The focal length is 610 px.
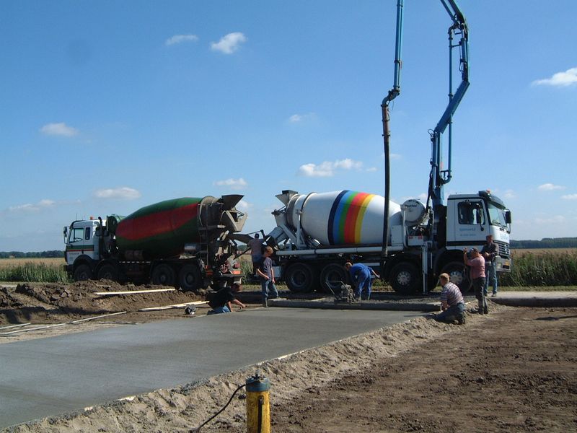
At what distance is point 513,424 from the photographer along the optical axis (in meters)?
5.92

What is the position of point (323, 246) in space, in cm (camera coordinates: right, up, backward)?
(125, -107, -2175)

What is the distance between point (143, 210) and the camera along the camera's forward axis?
24375mm

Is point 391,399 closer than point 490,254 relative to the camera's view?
Yes

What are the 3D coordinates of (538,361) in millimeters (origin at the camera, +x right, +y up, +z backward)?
(3600, -2094, -8773)

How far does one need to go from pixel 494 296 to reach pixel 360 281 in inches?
184

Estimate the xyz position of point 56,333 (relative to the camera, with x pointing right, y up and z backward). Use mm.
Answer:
(-4602, -2326, -12086)

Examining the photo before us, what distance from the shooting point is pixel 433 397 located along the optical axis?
23.1 ft

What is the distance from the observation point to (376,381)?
26.3ft

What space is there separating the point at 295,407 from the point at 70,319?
10.6m

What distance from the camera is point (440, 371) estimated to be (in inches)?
334

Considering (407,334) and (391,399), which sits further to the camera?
(407,334)

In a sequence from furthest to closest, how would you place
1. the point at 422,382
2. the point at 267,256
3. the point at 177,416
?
the point at 267,256 > the point at 422,382 > the point at 177,416

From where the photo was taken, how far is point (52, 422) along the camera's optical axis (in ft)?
17.9

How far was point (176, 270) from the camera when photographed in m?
23.5

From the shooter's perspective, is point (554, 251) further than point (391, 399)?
Yes

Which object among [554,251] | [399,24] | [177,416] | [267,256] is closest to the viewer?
[177,416]

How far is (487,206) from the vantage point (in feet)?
62.1

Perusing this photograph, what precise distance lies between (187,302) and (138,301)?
160 centimetres

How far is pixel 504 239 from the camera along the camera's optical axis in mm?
19406

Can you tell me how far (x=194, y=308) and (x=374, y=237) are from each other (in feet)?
25.6

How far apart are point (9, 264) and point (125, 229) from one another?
27.2m

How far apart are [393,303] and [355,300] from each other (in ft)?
4.18
